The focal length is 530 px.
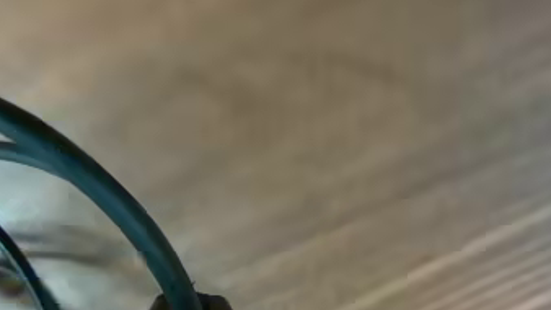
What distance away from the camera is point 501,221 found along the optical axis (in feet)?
0.618

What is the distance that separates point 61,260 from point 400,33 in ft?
0.490

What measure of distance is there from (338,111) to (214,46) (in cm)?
4.9

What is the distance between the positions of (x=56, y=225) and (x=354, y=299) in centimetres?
11.3

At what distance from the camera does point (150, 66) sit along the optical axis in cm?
19.0

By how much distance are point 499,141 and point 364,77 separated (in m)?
0.048

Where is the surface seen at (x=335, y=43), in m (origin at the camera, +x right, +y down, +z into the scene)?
(0.020, -0.039, 0.186)

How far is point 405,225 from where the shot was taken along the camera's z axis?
0.190m

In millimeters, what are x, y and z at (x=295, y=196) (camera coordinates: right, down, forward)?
(6, 14, 191)

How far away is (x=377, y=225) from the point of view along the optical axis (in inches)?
7.50

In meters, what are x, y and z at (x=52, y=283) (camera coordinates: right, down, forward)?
(-0.086, 0.050, 0.198)

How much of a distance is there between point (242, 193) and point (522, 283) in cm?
9.6

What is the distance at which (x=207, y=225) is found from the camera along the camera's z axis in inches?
7.61

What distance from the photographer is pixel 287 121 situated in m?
0.189

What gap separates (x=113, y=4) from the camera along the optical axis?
18.9 centimetres

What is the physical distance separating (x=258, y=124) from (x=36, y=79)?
0.088 metres

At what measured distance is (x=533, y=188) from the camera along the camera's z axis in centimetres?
18.7

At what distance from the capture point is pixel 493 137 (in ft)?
0.612
